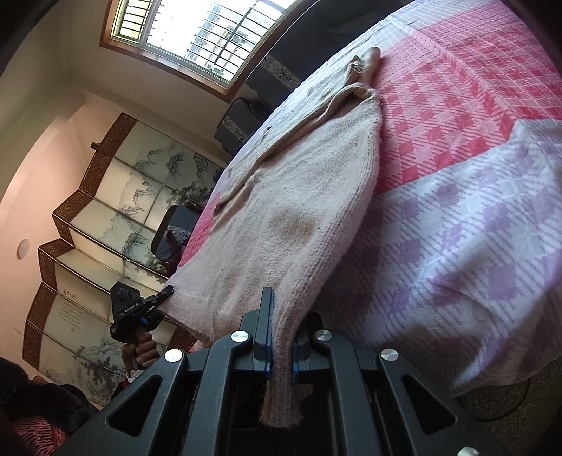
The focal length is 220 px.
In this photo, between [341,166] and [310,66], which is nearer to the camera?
[341,166]

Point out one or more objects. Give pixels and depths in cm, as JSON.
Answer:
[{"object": "sweater", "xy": [309, 196], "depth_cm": 18.2}, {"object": "painted folding screen", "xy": [116, 210], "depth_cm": 180.4}, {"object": "dark chair", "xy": [176, 228], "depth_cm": 171.6}]

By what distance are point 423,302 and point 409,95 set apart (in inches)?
6.54

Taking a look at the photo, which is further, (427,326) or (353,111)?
(353,111)

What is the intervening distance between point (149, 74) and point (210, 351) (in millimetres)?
2472

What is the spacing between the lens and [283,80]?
1.187 metres

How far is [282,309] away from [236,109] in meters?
1.885

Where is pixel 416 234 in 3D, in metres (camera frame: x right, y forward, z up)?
(0.068, 0.093, 0.003)

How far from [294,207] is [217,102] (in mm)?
2027

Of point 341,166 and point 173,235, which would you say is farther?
point 173,235

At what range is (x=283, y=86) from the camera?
1.236m

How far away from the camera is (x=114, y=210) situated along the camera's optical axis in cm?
179.3

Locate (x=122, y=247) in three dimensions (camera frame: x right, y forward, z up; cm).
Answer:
(-149.6, 165.5, -8.0)

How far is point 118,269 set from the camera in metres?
1.770

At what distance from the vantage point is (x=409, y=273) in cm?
8.8

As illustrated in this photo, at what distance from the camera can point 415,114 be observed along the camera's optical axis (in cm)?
12.0

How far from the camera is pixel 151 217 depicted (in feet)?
6.540

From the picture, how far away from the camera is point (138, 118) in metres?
1.761
